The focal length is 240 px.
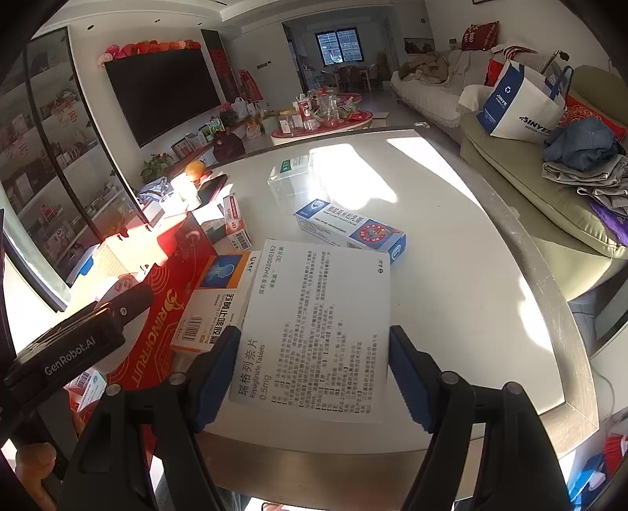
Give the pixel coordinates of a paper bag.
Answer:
(518, 106)

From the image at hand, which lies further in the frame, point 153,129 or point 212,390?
point 153,129

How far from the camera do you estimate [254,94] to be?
3.262 metres

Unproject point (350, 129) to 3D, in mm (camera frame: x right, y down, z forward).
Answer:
(231, -849, 1331)

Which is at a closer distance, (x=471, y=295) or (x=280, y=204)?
(x=471, y=295)

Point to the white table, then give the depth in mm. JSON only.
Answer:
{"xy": [451, 275], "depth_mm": 216}

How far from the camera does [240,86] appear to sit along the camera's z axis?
10.800 feet

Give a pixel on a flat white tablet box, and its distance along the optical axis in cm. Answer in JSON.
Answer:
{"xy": [318, 314], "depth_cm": 11.1}

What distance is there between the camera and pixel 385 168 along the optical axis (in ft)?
1.309

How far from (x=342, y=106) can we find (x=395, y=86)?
201.8 centimetres

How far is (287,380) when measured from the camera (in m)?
0.096

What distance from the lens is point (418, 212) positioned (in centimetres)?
29.4

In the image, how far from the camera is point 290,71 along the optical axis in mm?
3857

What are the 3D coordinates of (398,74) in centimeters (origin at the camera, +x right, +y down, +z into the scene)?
(121.8, -271.2, 249.7)

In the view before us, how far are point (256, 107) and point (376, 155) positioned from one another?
12.517 ft

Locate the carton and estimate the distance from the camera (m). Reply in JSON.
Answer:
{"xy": [157, 314], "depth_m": 0.201}

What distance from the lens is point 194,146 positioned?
2468mm

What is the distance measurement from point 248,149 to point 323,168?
2.830 m

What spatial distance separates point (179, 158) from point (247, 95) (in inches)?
79.81

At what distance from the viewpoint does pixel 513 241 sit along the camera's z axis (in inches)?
8.54

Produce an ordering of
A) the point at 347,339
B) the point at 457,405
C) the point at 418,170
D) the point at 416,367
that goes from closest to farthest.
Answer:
the point at 457,405 → the point at 416,367 → the point at 347,339 → the point at 418,170
